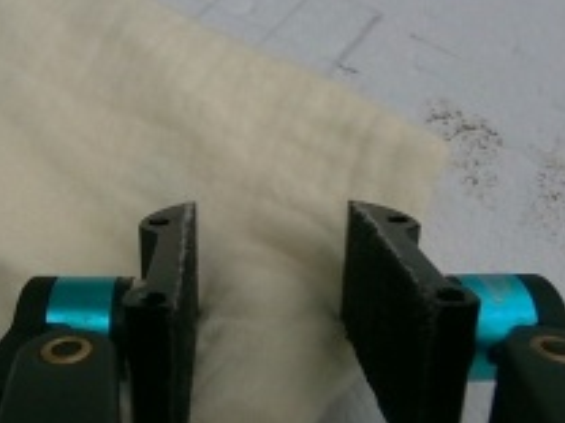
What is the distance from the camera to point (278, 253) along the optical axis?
106mm

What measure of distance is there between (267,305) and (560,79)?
4.10 inches

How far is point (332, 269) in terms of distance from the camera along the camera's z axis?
10.4 centimetres

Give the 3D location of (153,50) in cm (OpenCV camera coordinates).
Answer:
(-3.0, -3.7, 13.3)

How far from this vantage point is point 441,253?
125 mm

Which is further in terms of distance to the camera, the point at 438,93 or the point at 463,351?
the point at 438,93

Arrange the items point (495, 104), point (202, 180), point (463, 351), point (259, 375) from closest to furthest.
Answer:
point (463, 351) → point (259, 375) → point (202, 180) → point (495, 104)

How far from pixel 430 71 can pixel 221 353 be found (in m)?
0.096

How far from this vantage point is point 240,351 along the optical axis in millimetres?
94

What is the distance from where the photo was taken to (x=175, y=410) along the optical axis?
0.072 meters

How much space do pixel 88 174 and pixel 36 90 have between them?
0.094ft

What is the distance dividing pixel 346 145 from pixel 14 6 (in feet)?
0.298

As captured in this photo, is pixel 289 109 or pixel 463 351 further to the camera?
pixel 289 109

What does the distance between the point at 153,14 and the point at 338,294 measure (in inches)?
3.39

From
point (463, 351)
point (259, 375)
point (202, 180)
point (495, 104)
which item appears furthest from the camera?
point (495, 104)

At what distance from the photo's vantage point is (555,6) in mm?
174

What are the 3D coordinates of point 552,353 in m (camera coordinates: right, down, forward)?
(0.031, 0.017, 0.071)

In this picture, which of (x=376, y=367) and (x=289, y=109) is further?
(x=289, y=109)

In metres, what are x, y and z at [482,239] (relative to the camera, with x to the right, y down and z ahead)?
(0.041, 0.006, 0.128)

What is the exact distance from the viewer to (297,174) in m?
0.115

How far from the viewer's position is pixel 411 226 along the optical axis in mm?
91

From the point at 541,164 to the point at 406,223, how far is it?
0.208 ft

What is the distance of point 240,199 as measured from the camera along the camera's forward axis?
0.365 feet
